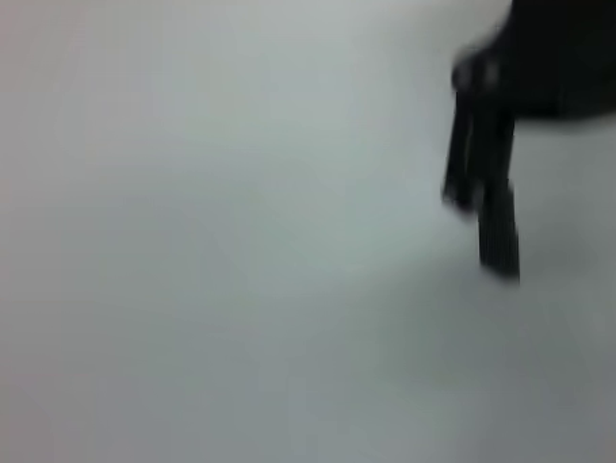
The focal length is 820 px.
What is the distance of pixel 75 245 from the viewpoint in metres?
0.436

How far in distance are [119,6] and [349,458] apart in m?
0.325

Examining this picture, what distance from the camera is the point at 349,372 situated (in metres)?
0.382

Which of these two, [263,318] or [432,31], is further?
[432,31]

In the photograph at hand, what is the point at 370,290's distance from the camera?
1.325ft

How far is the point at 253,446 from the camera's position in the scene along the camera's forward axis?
14.49 inches

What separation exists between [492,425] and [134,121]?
25.9cm

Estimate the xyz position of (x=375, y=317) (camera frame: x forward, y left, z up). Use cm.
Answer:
(39.6, -3.2, -4.1)

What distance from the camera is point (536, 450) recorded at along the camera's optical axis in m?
0.355

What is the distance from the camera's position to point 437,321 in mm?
391

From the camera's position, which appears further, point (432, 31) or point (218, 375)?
point (432, 31)

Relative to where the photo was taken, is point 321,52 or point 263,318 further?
point 321,52

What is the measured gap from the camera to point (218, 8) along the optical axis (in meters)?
0.513

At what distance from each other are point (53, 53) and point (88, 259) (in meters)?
0.155

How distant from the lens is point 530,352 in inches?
14.87

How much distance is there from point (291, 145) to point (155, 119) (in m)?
0.084

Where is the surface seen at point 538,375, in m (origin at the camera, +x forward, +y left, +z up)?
(0.372, -0.101, -0.064)

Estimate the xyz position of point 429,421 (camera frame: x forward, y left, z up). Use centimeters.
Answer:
(36.6, -5.3, -8.4)

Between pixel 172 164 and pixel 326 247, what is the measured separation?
10.4cm

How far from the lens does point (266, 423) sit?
0.373 metres

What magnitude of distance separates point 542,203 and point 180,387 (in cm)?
19.8
